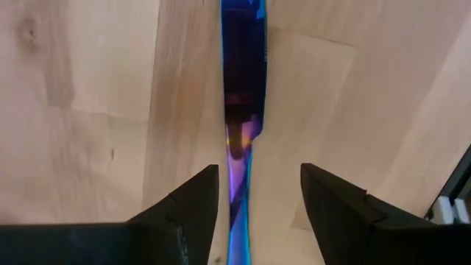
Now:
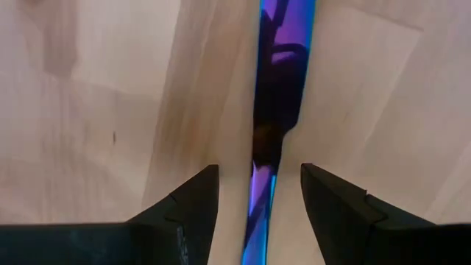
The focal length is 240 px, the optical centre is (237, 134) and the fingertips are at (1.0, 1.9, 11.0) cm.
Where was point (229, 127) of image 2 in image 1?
[207, 138]
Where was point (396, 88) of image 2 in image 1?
[341, 96]
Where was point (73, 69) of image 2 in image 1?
[72, 101]
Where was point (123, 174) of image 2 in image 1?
[123, 181]
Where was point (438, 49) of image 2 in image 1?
[372, 62]
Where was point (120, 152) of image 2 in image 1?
[118, 165]
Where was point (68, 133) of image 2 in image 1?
[73, 152]
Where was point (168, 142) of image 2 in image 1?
[158, 153]
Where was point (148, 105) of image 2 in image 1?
[138, 125]
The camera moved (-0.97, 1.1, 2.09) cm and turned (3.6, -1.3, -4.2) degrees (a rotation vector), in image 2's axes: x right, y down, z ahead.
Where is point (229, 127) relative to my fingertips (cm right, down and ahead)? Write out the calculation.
In image 1: (207, 138)
Lens distortion: small
With the camera's turn undone = (207, 138) rotated by (-3.6, 1.3, 4.2) degrees = (212, 151)
Parallax in y = 151 − 127 = 24 px
Pixels from centre = 151 − 134 = 17 px
Depth = (focal length × move down − pixels from centre × move ahead) / parallax = (240 × 1.1 − 17 × 2.09) / 24 = (264 − 35.53) / 24 = 228.47 / 24 = 9.5 cm
Right of the camera = (x − centre x) × depth / focal length = (229 − 237) × 9.5 / 240 = -0.3 cm
Down from the camera = (y − centre y) × depth / focal length = (127 − 134) × 9.5 / 240 = -0.3 cm
From the fingertips = (right, down, depth) − fingertips = (-0.3, -0.3, 9.5) − (1.0, 1.9, 11.0) = (-1.3, -2.2, -1.5) cm
Would the fingertips close on that exact spot? no
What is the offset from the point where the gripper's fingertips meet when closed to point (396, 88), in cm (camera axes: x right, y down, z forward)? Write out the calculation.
In image 1: (341, 96)
Lens distortion: small
With the camera's turn undone = (341, 96) rotated by (-3.6, 1.3, 4.2) degrees = (349, 119)
Parallax in x = 349 − 396 = -47 px
Pixels from centre = 349 − 237 = 112 px
Depth = (focal length × move right − pixels from centre × move ahead) / parallax = (240 × (-0.97) − 112 × 2.09) / (-47) = (-232.8 − 234.08) / (-47) = -466.88 / (-47) = 9.9 cm
Right of the camera = (x − centre x) × depth / focal length = (396 − 237) × 9.9 / 240 = 6.6 cm
Down from the camera = (y − centre y) × depth / focal length = (88 − 134) × 9.9 / 240 = -1.9 cm
From the fingertips = (right, down, depth) − fingertips = (6.6, -1.9, 9.9) − (1.0, 1.9, 11.0) = (5.6, -3.8, -1.1) cm
Would the fingertips close on that exact spot? no
